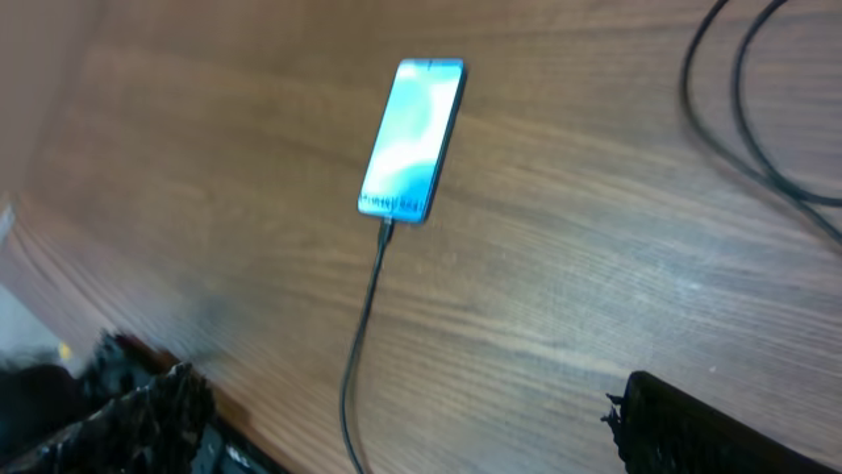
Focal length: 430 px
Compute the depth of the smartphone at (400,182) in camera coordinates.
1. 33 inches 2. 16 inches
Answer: 2.
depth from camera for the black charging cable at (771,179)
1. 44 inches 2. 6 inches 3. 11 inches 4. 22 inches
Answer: 3.
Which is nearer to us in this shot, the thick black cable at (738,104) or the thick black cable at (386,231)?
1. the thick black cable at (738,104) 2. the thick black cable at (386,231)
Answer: 1.
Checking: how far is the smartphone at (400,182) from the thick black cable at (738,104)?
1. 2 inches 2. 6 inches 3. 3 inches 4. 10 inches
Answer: 4.
